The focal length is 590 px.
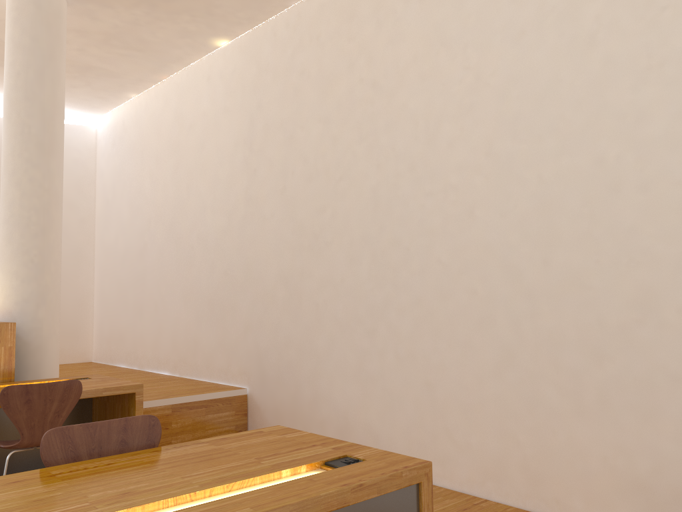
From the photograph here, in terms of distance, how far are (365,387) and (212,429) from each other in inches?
60.1

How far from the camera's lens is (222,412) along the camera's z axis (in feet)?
15.8

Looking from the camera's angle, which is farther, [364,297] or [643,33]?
[364,297]

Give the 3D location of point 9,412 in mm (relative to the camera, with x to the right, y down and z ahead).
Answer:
(-1630, 768, 2905)

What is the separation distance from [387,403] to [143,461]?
2.21m

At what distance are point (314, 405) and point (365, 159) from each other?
1.82m

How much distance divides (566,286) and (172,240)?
4.32 metres

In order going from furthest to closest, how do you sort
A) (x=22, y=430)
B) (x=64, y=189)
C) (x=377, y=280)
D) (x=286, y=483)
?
(x=64, y=189) > (x=377, y=280) > (x=22, y=430) > (x=286, y=483)

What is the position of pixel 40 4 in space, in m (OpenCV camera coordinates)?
(-2.29, -1.92, 4.51)

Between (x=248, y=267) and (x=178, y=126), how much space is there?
6.62 ft

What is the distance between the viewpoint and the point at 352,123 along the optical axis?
4.14 metres

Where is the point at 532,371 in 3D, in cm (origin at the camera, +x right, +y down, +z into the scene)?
(98, 59, 304)

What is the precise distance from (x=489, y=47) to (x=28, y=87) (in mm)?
3367

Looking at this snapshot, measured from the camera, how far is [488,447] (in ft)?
10.5

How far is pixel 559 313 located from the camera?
2.94 m

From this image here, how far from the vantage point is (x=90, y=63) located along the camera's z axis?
19.8ft

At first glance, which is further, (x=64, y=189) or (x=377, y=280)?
(x=64, y=189)

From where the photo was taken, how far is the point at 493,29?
3.30 metres

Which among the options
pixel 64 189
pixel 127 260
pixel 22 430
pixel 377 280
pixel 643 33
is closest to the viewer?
pixel 643 33

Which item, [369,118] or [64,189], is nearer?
[369,118]

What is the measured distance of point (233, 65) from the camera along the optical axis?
17.6 ft

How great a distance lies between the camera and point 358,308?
4.02 m

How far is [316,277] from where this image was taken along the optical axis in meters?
4.37
